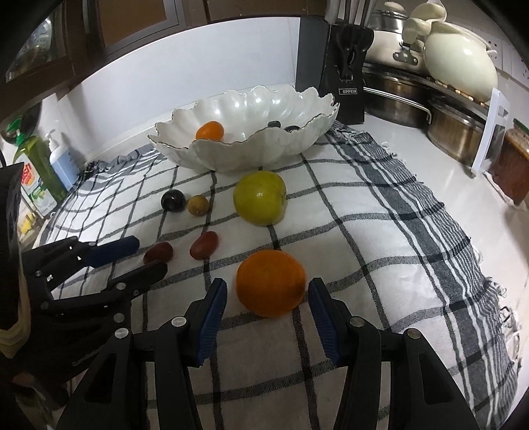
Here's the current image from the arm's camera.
Q: Compare the depth of the knife block and the white scalloped bowl; which is closer to the camera?
A: That would be the white scalloped bowl.
Q: Edge to edge, how wide is the green apple? Report lengths in meters.
A: roughly 0.045 m
Q: Give the 3D distance separating the white scalloped bowl at [251, 148] and the green apple at [260, 197]. Report lengths in meters.
A: Around 0.062 m, point to point.
Q: Camera-to-green apple range? Report lengths in meters.
A: Around 0.160 m.
